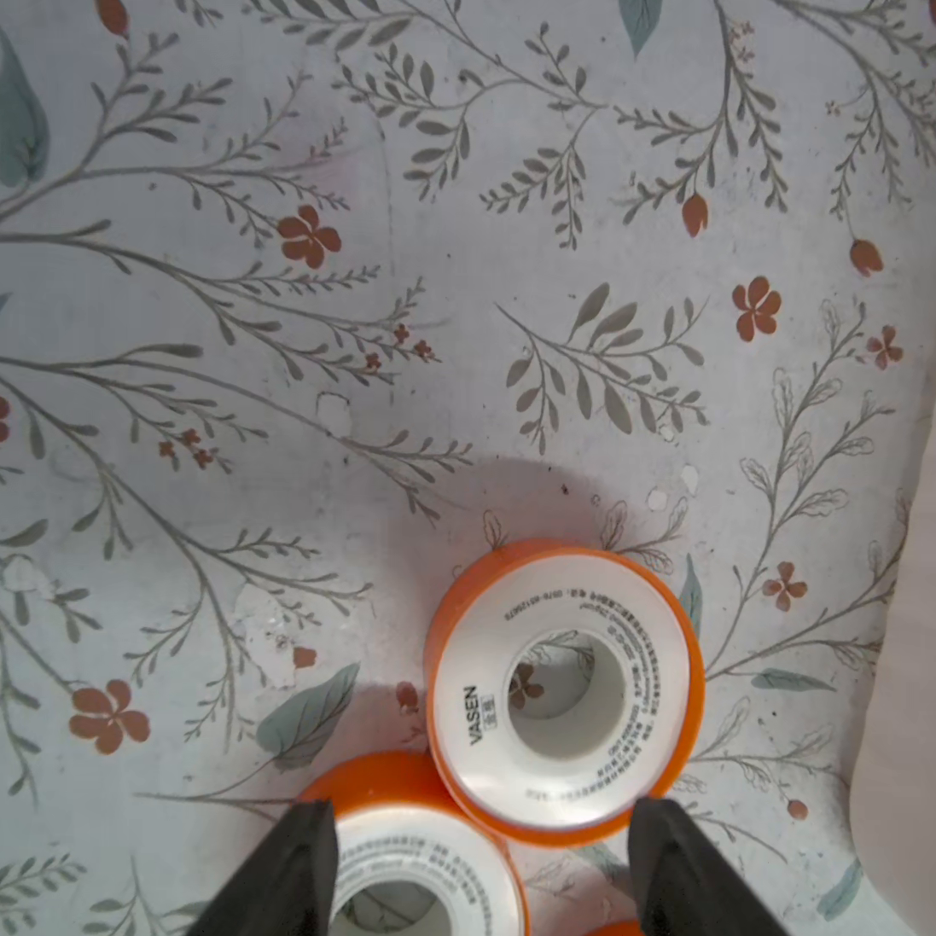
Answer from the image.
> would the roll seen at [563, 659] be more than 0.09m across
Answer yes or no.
No
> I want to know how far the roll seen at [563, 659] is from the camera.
Approx. 16.5cm
